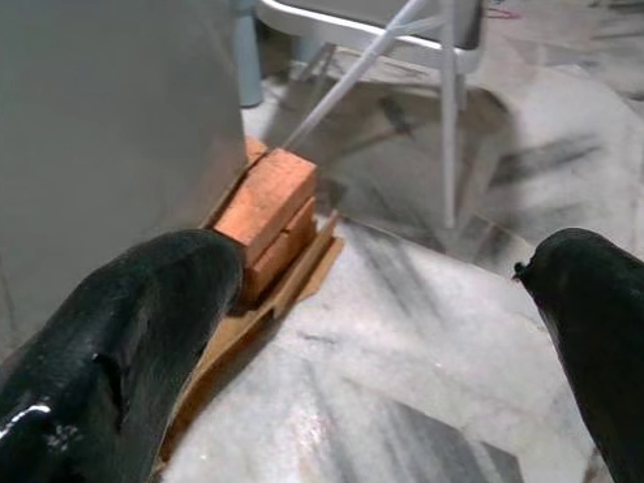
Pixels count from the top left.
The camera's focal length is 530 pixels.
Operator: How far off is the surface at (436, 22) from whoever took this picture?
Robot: ~0.710 metres
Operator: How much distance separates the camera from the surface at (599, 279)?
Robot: ~0.081 metres
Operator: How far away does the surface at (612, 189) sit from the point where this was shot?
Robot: ~1.113 metres
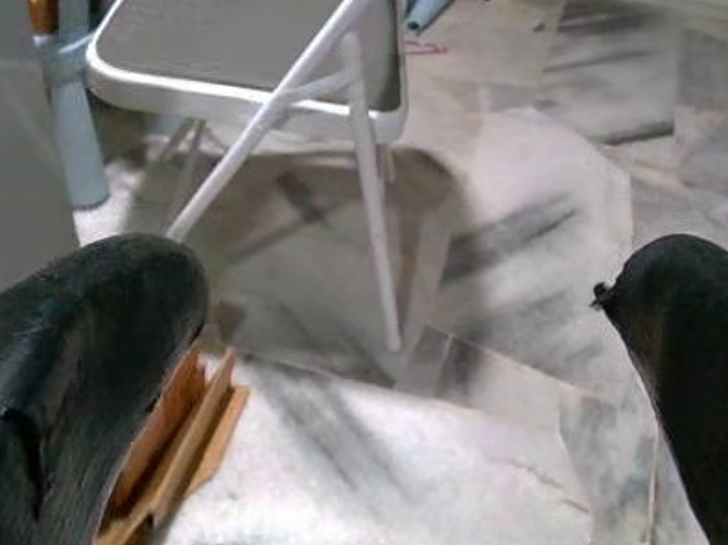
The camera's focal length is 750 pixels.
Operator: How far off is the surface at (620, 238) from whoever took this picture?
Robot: ~1.272 metres
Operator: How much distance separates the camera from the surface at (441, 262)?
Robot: ~1.177 metres
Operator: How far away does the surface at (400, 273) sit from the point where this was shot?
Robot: ~1.149 metres
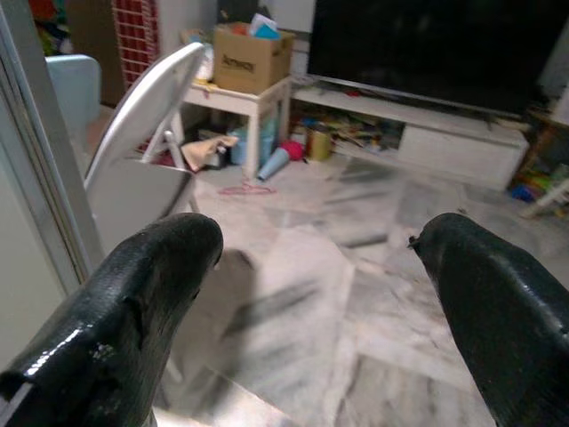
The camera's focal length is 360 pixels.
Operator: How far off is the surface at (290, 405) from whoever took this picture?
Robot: ~0.832 metres
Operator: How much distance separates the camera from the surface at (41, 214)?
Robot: ~0.295 metres
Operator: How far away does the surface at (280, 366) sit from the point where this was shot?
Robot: ~0.906 metres
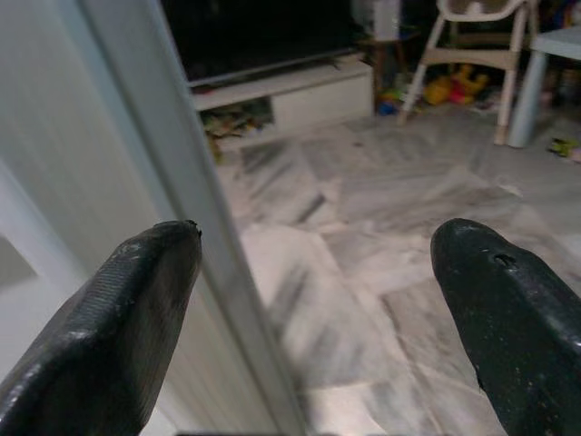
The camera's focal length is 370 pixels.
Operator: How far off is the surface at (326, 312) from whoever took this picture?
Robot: ~1.010 metres
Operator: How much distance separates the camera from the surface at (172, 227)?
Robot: ~0.089 metres
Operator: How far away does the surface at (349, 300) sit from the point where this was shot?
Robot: ~1.032 metres
